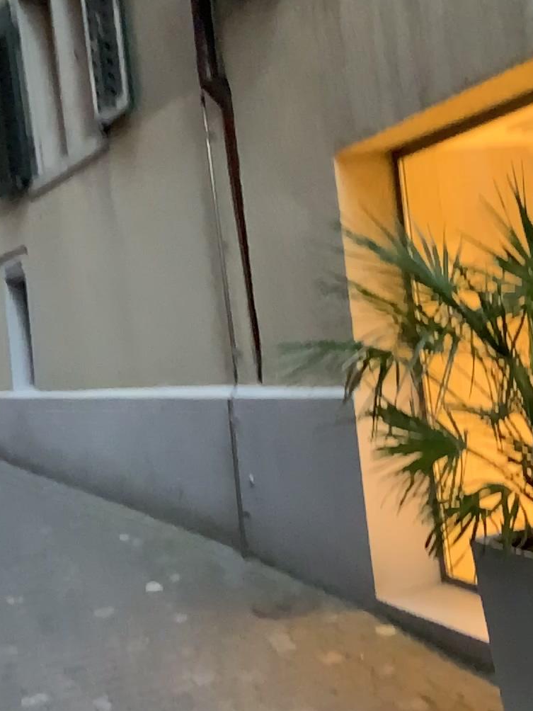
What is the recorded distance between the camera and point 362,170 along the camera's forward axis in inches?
175

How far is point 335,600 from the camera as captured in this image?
4.73 metres

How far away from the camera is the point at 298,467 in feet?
16.0

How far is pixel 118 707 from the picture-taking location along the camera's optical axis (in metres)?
3.70

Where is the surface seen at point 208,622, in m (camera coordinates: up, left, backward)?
(-1.07, 0.23, -4.55)

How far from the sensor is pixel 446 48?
364 centimetres

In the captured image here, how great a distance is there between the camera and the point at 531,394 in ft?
7.92

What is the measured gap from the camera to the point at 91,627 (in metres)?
4.58

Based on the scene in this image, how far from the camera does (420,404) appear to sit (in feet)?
8.69

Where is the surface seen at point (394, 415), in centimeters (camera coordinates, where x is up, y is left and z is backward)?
(-14, -30, -271)

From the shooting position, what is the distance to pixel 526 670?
268cm
